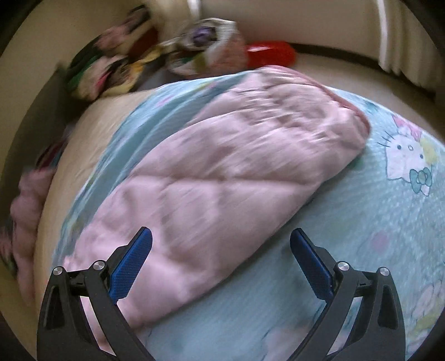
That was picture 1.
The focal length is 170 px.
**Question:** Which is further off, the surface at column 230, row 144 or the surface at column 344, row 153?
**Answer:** surface at column 230, row 144

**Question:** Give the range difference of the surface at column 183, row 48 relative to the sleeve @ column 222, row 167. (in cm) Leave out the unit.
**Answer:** 76.4

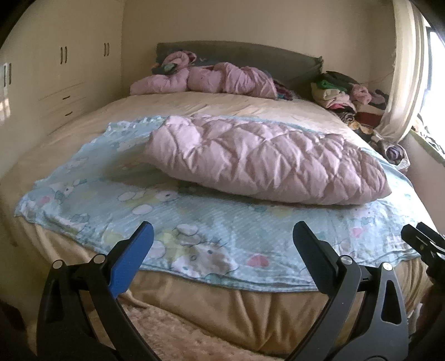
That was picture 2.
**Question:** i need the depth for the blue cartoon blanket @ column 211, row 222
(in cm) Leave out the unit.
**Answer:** 26.7

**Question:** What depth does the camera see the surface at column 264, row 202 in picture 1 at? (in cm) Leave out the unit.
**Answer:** 10.3

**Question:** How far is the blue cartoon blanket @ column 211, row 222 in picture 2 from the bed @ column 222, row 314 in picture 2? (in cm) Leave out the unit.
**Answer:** 14.4

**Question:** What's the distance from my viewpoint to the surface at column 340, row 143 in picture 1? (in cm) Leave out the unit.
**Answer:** 9.7

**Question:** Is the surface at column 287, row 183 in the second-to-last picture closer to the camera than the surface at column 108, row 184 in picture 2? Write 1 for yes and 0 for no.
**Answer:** 1

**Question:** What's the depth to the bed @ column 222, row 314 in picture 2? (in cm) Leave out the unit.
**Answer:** 15.8

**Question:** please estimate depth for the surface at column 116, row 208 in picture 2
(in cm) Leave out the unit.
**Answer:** 26.3

